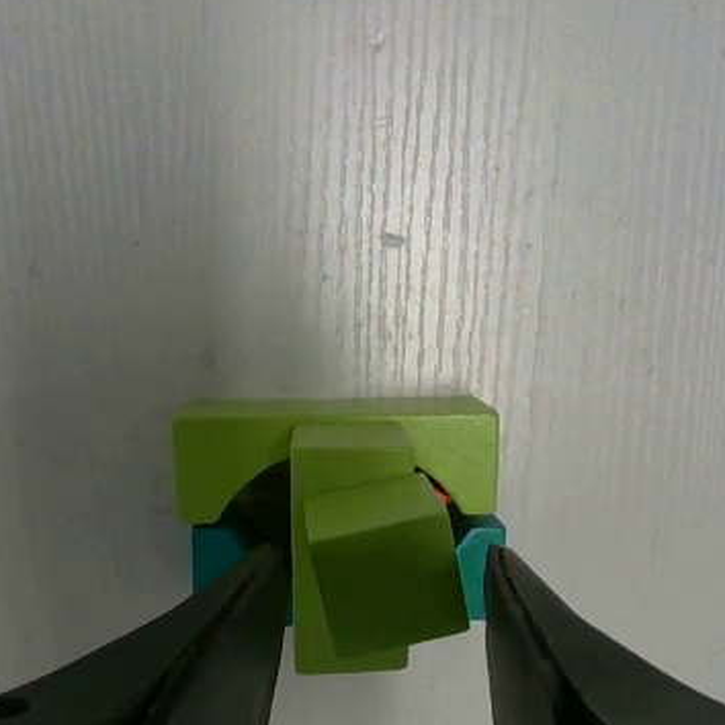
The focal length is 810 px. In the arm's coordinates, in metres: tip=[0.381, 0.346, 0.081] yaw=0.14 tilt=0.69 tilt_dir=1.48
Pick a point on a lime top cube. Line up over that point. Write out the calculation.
Lime top cube: pixel (371, 572)
Going straight down, the gripper lands at: (384, 564)
Offset right in the picture ≈ -0.004 m
Offset up in the picture ≈ 0.002 m
Picture right, in the arm's axes = (cos(yaw), sin(yaw)) = (cos(0.14), sin(0.14)) = (0.990, 0.140)
Picture up, in the arm's axes = (-sin(yaw), cos(yaw)) = (-0.140, 0.990)
Move = offset right × picture right + offset up × picture up = -0.004 × (0.990, 0.140) + 0.002 × (-0.140, 0.990) = (-0.004, 0.001) m
Target = tip + move = (0.381, 0.346) + (-0.004, 0.001) = (0.377, 0.347) m
Distance to move = √((-0.004)² + 0.001²) = 0.004 m
Lined up already (within 0.02 m)? 0.004 < 0.02, so yes
